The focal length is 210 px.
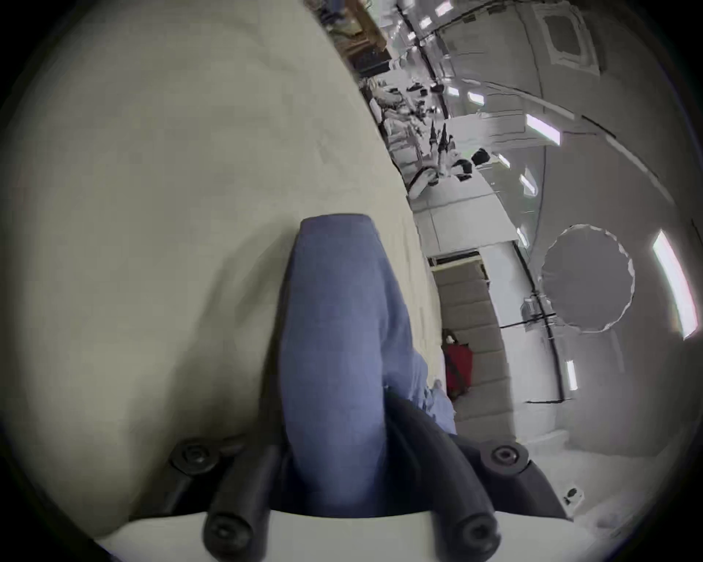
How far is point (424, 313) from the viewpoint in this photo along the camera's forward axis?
0.587 m

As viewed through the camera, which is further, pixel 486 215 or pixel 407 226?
pixel 486 215

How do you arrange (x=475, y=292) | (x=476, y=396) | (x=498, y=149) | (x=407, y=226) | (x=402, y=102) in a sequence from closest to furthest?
(x=407, y=226), (x=476, y=396), (x=475, y=292), (x=402, y=102), (x=498, y=149)

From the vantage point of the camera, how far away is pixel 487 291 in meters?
1.127

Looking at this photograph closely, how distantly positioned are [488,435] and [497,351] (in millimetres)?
444

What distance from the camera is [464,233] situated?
9.105ft

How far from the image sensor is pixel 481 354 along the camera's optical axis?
3.040 ft

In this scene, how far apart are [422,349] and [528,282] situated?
7.785 metres

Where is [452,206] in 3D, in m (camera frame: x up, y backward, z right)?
(1.265, -3.075, 1.675)

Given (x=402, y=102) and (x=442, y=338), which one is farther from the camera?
(x=402, y=102)

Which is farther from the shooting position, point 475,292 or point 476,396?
point 475,292

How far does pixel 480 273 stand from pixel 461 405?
83.9cm

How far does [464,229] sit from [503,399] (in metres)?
2.655

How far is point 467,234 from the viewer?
2.747 metres

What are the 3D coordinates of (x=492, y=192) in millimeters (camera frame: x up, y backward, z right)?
(1528, -2811, 2395)

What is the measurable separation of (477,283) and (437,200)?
2614mm

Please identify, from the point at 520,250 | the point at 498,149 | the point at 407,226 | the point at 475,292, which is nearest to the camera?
the point at 407,226

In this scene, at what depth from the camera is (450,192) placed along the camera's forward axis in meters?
3.212

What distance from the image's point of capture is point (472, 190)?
9.922 feet

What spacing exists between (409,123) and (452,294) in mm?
4231

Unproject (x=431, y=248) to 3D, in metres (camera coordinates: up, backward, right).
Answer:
(0.495, -2.933, 1.178)

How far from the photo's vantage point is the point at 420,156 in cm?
318.7

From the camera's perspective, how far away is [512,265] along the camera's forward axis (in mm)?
6034
